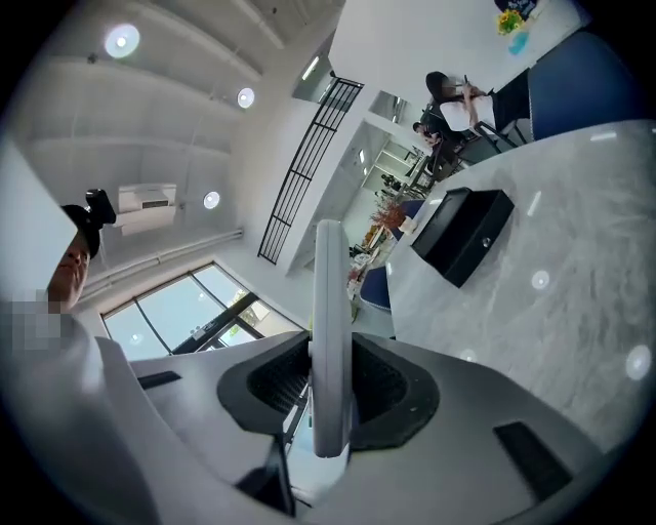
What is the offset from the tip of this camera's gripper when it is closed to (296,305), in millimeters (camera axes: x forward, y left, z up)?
(4066, 894, -1308)

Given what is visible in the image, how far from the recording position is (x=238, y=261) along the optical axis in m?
4.39

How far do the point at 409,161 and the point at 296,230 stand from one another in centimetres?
500.3

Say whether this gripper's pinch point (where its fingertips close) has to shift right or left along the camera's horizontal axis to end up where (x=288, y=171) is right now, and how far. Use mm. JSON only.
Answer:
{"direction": "left", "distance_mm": 1091}

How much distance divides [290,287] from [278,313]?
2.920ft

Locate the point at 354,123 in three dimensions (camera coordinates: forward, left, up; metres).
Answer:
(3.006, -0.605, 3.189)

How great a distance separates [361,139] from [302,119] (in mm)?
1644

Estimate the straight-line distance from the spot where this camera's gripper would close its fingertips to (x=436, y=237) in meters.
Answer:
0.44

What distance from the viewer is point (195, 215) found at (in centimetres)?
383.0

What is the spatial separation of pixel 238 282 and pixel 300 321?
7.082 ft

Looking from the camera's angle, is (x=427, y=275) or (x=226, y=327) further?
(x=226, y=327)

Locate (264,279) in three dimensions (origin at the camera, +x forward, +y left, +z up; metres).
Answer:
(4.382, 1.904, -0.682)

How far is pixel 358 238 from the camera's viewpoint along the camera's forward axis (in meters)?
6.37

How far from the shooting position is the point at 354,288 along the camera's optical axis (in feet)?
18.71

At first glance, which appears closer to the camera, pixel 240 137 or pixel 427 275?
pixel 427 275

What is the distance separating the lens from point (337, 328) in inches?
3.19

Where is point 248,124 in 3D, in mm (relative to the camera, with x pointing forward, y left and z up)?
(3426, 2372, 3902)

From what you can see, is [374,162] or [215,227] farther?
[374,162]

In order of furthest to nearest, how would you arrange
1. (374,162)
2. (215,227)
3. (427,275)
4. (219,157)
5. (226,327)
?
(374,162)
(215,227)
(219,157)
(226,327)
(427,275)

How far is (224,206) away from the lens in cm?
470.3

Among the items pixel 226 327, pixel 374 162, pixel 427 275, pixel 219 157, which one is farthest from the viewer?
pixel 374 162

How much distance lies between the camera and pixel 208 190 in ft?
12.53

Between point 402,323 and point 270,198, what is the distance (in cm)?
470.9

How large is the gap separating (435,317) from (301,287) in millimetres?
4725

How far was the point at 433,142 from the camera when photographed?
78.26 inches

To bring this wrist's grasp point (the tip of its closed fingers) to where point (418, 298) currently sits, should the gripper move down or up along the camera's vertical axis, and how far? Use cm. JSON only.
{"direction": "down", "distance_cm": 8.0}

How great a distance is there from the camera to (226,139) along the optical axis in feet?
10.96
